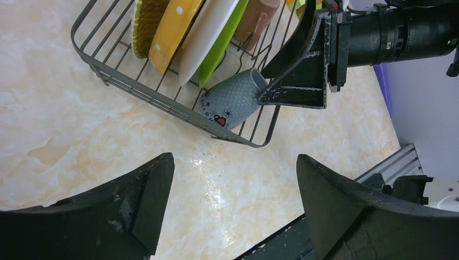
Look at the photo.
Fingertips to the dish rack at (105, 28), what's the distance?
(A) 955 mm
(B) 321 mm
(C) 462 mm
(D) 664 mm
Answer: (B) 321 mm
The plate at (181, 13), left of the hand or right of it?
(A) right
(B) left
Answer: (B) left
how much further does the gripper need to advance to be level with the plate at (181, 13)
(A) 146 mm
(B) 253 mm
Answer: (A) 146 mm
